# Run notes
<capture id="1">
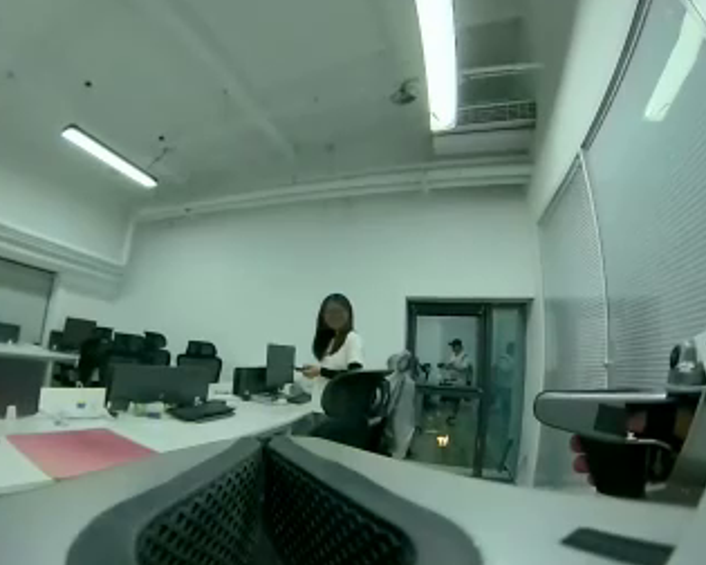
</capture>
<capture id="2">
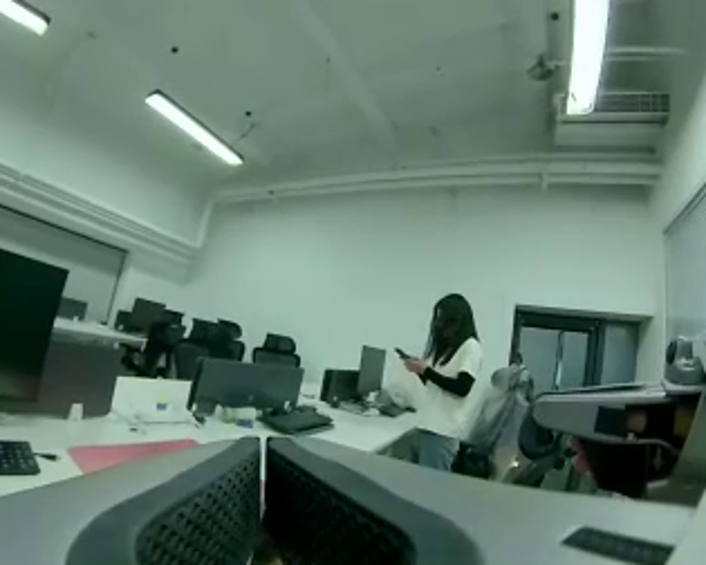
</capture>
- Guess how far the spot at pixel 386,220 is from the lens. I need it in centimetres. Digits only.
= 358
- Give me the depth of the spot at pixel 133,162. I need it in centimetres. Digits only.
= 336
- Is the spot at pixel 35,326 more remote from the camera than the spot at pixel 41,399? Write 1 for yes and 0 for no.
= 0
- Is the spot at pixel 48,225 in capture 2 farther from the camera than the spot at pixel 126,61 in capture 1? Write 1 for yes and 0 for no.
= 1
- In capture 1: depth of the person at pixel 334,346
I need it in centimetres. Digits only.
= 222
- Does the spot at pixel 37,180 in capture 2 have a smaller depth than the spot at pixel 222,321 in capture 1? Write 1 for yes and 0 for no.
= 1
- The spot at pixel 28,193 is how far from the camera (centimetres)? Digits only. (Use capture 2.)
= 236
